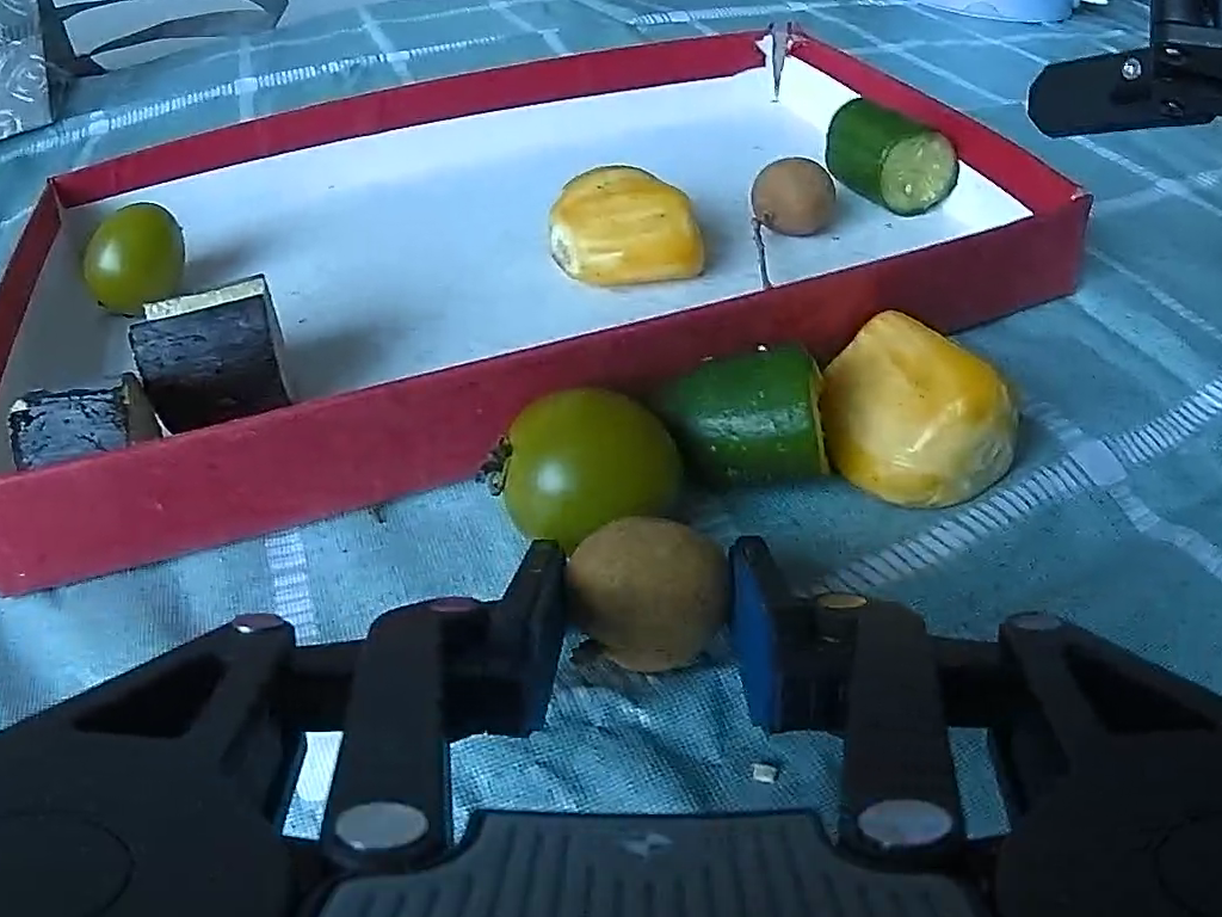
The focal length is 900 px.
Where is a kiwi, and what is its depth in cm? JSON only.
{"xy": [647, 591], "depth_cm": 13.4}
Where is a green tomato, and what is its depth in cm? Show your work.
Location: (590, 462)
Edges: (501, 495), (669, 432)
Apparent size = sqrt((669 - 501)**2 + (495 - 432)**2) = 179 px
Real size ~ 3.4 cm
Depth = focal length * real size / apparent size = 900 * 3.4 / 179 = 17.1 cm
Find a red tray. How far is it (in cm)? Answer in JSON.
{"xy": [415, 444], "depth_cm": 18.3}
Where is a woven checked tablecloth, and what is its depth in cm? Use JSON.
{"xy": [1133, 509], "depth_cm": 18.4}
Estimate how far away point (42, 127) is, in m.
0.426
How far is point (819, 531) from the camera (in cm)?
18.3
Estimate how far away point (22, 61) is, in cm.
41.2
